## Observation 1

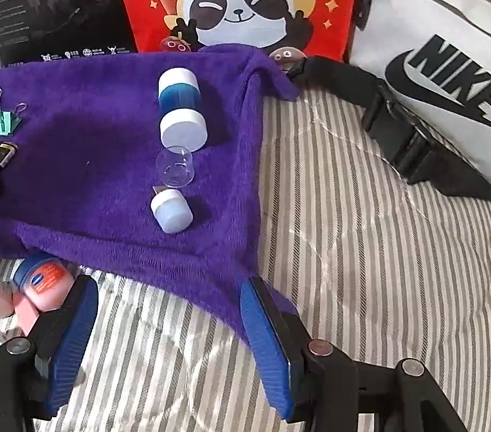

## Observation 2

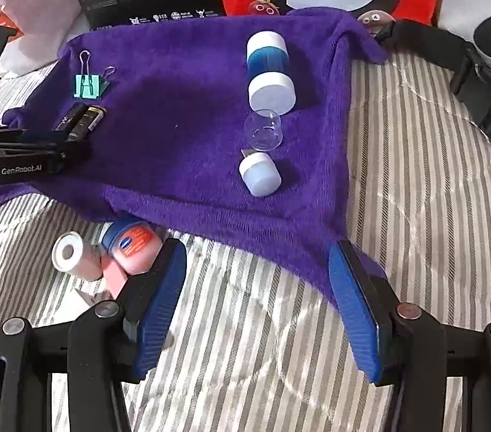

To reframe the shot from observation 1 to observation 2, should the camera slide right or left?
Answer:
left
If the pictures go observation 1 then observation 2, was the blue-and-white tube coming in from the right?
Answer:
no
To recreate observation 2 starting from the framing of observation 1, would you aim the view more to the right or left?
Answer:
left
